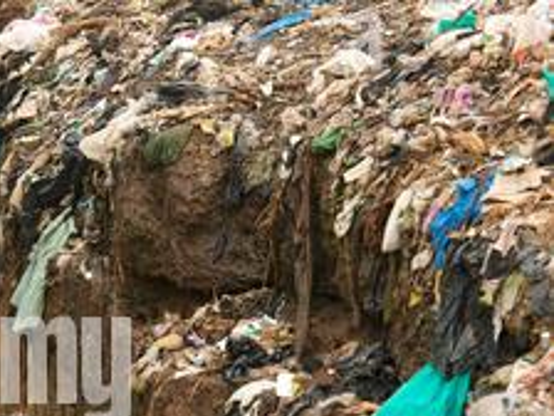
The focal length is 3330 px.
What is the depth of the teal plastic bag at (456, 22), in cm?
1477.5
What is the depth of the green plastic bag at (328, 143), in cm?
1344.4
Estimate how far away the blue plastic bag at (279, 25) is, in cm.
1740.2
